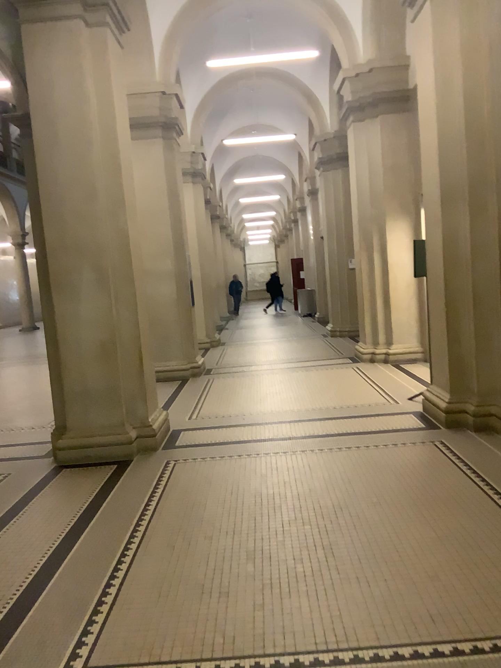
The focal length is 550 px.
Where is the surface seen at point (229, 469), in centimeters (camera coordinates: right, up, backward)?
(-16, -116, -449)

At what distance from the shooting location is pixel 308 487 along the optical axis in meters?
3.97

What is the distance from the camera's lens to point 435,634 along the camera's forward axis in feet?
7.58

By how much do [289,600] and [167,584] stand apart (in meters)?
0.65

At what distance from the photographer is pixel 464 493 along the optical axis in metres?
3.66

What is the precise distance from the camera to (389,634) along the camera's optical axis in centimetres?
234

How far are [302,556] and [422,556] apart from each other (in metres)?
0.64

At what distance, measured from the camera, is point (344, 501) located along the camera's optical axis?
3.69 metres

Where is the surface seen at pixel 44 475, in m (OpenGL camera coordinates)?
(-1.73, -1.25, -4.66)

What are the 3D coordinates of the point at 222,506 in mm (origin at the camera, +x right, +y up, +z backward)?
(-189, -1231, -3785)

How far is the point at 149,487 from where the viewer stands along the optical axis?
167 inches

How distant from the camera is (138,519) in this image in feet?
12.1

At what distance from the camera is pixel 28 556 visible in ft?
10.8

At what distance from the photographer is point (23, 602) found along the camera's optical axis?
9.10 ft

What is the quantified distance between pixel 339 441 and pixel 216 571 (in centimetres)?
227
